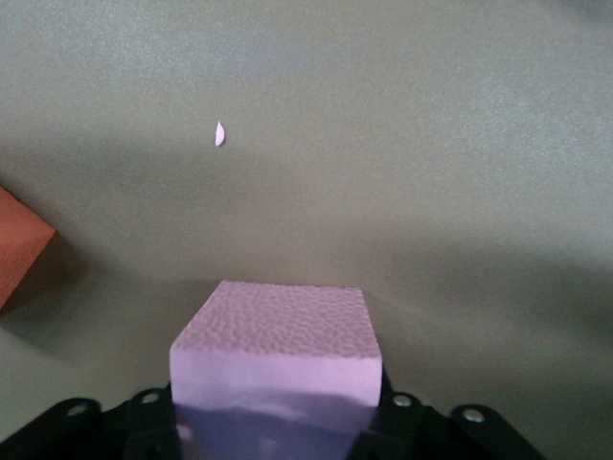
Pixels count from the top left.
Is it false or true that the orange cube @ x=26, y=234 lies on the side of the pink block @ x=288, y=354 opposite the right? true
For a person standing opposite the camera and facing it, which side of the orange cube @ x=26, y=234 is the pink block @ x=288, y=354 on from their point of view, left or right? left
